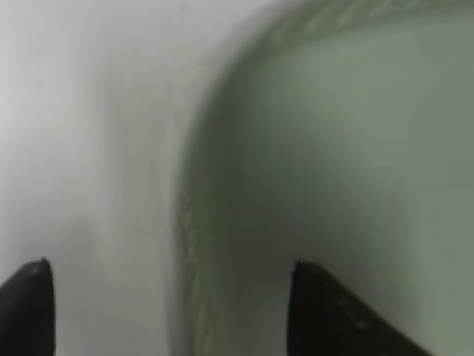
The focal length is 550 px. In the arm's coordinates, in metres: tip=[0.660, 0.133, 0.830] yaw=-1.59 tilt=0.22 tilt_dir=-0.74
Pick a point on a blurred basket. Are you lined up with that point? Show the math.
Blurred basket: pixel (361, 150)
Where the gripper would land: (147, 235)
Error right in the picture ~ 0.062 m
Error up in the picture ~ 0.026 m
Picture right, in the arm's axes = (cos(yaw), sin(yaw)) = (cos(-1.59), sin(-1.59)) = (-0.019, -1.000)
Picture up, in the arm's axes = (-sin(yaw), cos(yaw)) = (1.000, -0.019)
Move = error right * picture right + error up * picture up = 0.062 * (-0.019, -1.000) + 0.026 * (1.000, -0.019) = (0.025, -0.062) m
New position = tip + move = (0.660, 0.133) + (0.025, -0.062) = (0.685, 0.071) m
Length of the move = sqrt(0.025**2 + (-0.062)**2) = 0.067 m
Lined up (within 0.02 m)? 0.067 >= 0.02, so no
